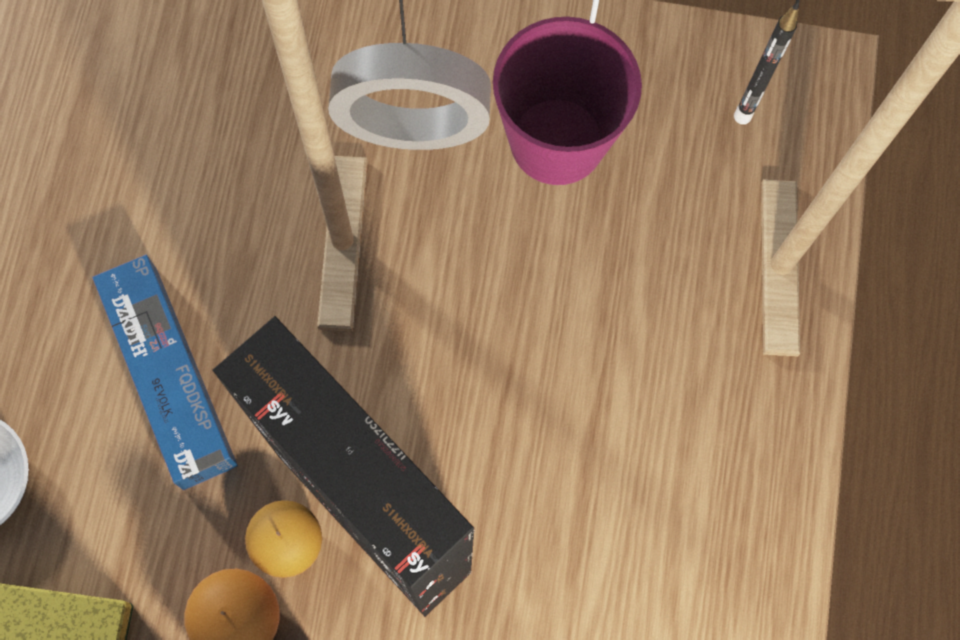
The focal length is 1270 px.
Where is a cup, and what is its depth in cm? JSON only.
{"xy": [565, 96], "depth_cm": 79.5}
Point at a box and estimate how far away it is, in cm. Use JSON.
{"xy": [350, 465], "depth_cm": 76.7}
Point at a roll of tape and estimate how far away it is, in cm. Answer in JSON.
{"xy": [415, 75], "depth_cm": 76.1}
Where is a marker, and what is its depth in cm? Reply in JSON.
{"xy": [767, 65], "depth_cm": 75.8}
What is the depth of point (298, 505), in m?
1.014
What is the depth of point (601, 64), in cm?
75.3
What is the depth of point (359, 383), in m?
1.085
